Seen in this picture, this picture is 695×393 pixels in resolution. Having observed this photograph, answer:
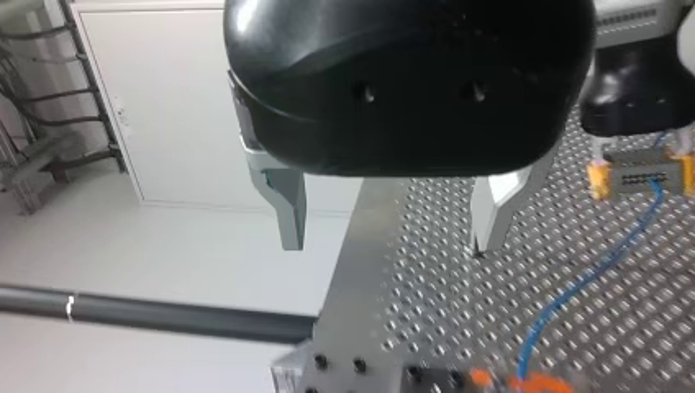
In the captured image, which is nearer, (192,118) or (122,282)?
(122,282)

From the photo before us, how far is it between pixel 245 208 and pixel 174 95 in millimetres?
457

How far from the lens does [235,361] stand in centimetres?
127.8

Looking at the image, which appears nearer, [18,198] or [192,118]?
[192,118]

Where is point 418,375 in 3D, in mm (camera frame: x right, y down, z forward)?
(49, 123, 364)

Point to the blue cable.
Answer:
[590,277]

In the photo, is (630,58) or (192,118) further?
(192,118)

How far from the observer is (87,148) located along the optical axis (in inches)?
81.22

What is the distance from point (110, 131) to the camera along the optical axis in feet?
6.503

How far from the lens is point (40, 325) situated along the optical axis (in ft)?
4.643

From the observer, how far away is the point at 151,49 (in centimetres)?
153.1

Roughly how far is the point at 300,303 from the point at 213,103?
2.287 feet

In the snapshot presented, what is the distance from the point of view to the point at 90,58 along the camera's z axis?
5.204ft

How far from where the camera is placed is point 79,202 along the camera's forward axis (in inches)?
76.38

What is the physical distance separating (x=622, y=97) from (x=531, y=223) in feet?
0.720

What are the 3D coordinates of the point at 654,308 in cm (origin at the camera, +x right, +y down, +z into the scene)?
(25.3, 8.4, 41.7)

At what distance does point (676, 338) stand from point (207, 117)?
4.881 ft

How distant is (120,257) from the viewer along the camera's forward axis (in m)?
1.637
